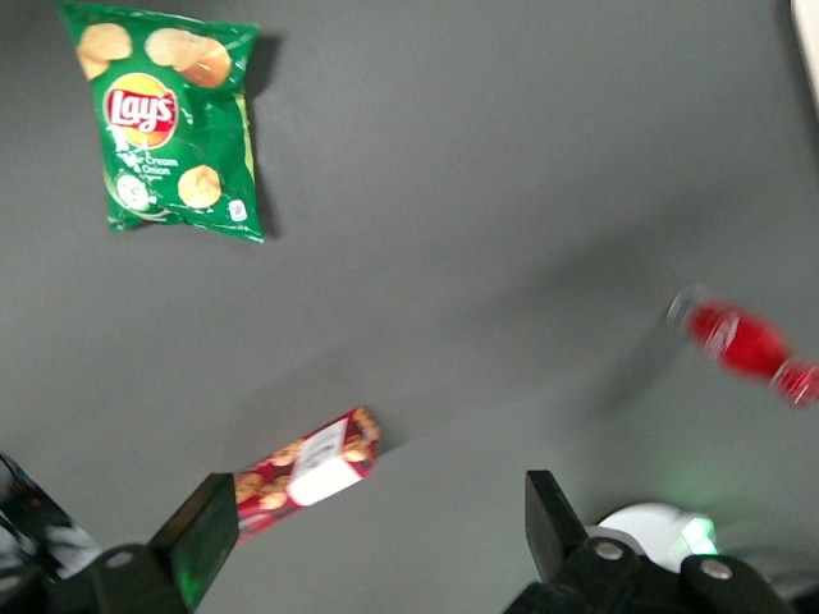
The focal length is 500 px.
Would nudging the camera rightward bring the red bottle located at (742, 347) closer to the middle of the view? yes
Seen from the wrist camera, if the gripper carried a box over to the red bottle located at (742, 347), which way would the gripper move, left or right? right
